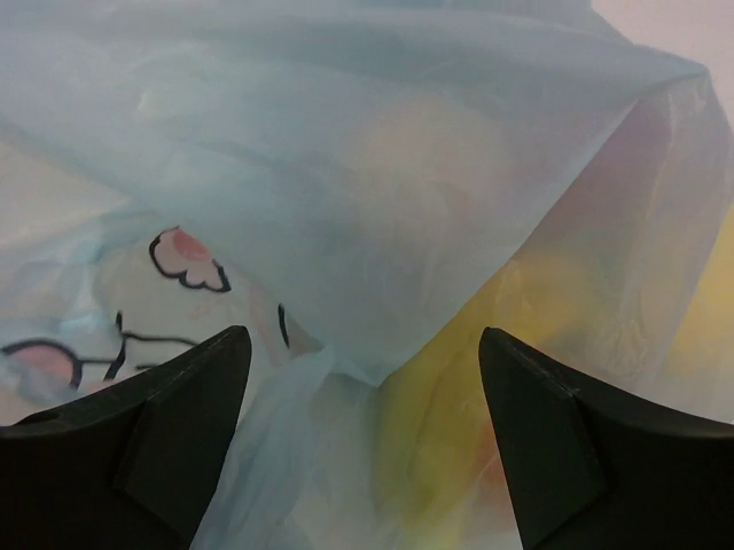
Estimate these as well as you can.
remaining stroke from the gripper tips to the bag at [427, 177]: 10 cm
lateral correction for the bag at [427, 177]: Right
